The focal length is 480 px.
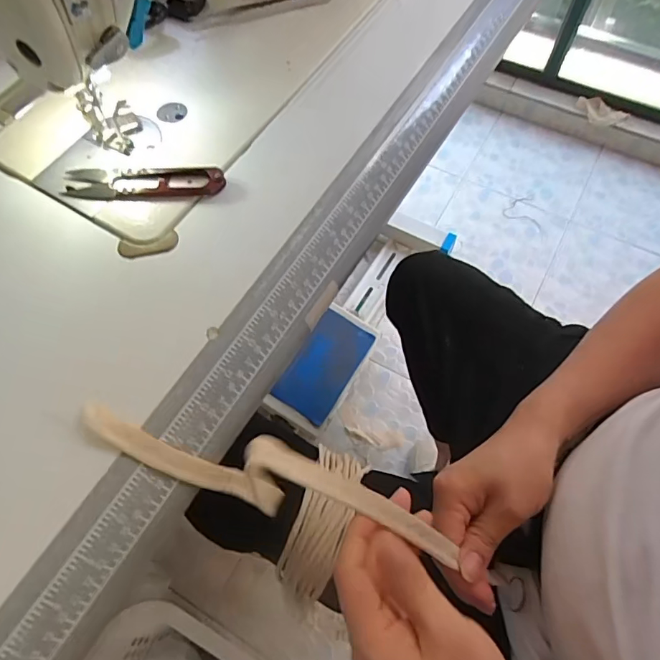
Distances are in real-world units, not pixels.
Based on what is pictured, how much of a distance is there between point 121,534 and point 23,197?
0.26m

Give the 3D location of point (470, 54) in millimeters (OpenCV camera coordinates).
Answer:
(129, -252, 438)

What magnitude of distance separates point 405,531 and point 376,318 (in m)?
0.86

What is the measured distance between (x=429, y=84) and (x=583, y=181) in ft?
3.67

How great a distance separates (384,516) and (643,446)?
6.48 inches

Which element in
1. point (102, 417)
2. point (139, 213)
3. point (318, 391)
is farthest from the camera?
point (318, 391)

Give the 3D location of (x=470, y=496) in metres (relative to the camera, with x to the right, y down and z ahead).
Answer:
(0.100, 0.118, 0.339)

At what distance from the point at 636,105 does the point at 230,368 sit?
150.5cm

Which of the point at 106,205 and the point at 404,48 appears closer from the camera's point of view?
the point at 106,205

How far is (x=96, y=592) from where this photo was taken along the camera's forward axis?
0.861ft

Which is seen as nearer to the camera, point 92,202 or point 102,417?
point 102,417

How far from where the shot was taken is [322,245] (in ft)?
1.14

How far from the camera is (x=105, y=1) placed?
0.28 metres

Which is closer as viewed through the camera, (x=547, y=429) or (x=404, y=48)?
(x=547, y=429)

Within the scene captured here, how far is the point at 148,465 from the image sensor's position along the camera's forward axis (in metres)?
0.28

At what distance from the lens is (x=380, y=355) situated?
111.1 cm

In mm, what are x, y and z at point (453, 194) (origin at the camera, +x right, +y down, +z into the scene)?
(343, -379, 1334)

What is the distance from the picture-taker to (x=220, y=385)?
11.92 inches

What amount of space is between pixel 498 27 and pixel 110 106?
0.36 m

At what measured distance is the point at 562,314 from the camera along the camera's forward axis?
3.711 feet

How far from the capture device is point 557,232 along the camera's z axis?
128.4cm

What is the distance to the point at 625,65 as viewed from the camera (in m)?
1.26

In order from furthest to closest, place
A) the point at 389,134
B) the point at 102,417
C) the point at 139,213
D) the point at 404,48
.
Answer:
1. the point at 404,48
2. the point at 389,134
3. the point at 139,213
4. the point at 102,417
